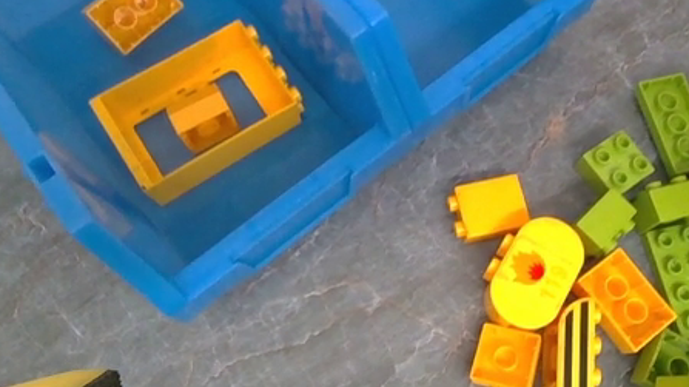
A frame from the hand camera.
Counting pixel columns from the left edge, does the square green brick at (614,165) come before the middle column?

no

If each half of the frame held a separate inventory, which half's inventory, left or right, would be missing the orange brick at (635,309)?

left

